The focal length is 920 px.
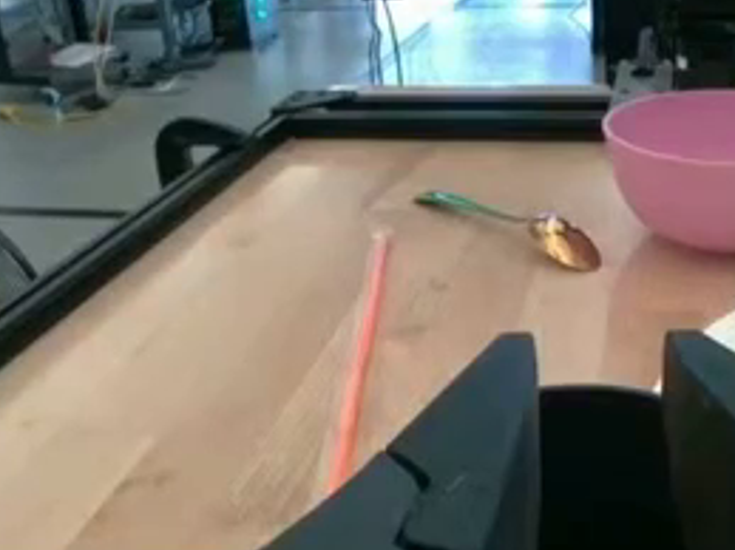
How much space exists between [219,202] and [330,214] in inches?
3.79

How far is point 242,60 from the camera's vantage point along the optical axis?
5.00 m

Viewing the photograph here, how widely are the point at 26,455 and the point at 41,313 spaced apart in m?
0.13

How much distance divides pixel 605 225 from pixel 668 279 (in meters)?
0.09

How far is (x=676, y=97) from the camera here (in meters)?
0.58

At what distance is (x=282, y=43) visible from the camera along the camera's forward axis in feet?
16.98

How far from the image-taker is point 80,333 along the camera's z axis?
1.764 feet

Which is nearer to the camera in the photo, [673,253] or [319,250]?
[673,253]

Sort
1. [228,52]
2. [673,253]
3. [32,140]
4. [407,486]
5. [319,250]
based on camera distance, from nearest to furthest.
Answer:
[407,486] < [673,253] < [319,250] < [32,140] < [228,52]

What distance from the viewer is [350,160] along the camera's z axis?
76.2 cm

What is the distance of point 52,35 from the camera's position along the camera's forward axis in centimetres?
519.8

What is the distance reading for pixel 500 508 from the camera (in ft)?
0.22

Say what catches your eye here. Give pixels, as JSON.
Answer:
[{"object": "cup", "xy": [603, 506]}]

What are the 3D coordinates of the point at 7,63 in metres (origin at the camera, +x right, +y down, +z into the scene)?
(-1.803, -1.085, 4.913)

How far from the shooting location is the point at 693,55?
0.70m

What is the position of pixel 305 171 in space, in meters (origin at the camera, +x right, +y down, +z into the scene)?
(-0.047, -0.083, 0.744)

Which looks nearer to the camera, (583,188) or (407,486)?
(407,486)

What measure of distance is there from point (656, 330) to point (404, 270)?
162mm
